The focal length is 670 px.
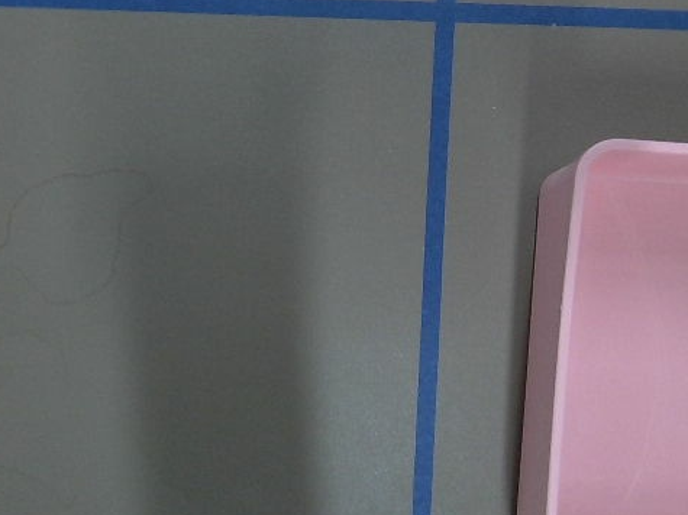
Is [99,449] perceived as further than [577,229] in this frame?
Yes

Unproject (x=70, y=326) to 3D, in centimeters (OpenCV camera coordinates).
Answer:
(-14.8, 3.7, 37.3)

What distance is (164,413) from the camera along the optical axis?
14.73 inches

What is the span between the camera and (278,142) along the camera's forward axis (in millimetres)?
355

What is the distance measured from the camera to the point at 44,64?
35.9 cm

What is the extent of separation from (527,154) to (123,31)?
0.223 metres

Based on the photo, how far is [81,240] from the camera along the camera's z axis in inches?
14.48

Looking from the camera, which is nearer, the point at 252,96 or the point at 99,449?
the point at 252,96

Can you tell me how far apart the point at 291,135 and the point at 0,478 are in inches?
9.76

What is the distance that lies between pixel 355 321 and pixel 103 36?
202 millimetres

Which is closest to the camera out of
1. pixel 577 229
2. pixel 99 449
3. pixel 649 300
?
pixel 577 229

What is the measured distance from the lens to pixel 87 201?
365 millimetres

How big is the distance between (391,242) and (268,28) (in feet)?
0.428

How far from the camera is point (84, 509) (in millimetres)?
383

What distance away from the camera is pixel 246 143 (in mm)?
356

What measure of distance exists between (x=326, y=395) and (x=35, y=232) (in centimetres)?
18.0

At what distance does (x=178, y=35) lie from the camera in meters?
0.352

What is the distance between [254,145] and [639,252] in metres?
0.211

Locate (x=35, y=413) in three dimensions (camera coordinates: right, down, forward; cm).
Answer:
(-16.8, 8.5, 37.9)

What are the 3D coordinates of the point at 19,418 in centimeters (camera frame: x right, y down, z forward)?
(-17.7, 8.8, 38.0)

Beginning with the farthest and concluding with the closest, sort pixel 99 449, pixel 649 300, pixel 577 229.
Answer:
pixel 99 449, pixel 649 300, pixel 577 229

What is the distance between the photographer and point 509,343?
1.171ft
